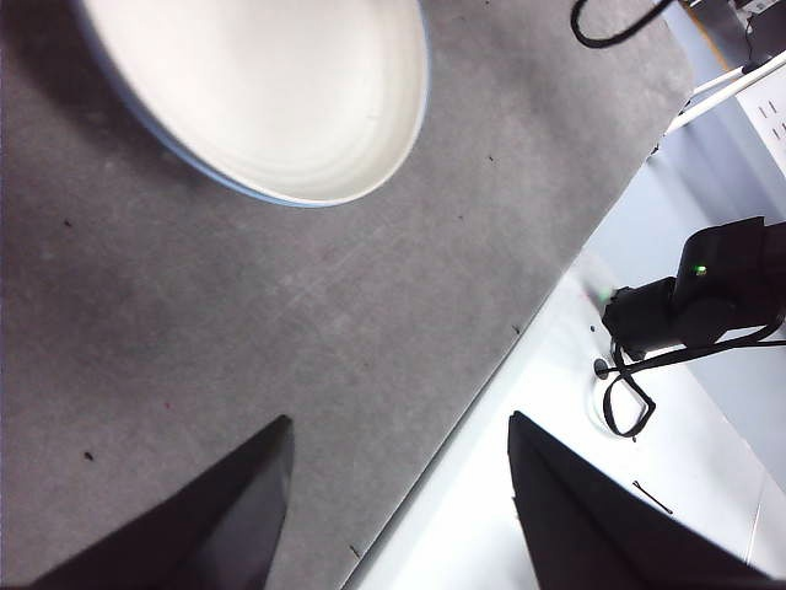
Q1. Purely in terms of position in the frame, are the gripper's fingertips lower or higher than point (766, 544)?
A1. The gripper's fingertips are higher in the frame.

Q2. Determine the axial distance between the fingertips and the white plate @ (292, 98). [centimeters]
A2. 24.4 cm more.

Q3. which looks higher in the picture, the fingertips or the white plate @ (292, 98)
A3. In the picture, the white plate @ (292, 98) appears higher than the fingertips.

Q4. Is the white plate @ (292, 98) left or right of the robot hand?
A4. I'm going with left.

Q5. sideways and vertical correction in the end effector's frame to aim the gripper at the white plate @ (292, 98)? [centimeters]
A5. Shift 6.5 cm left and 6.4 cm up.

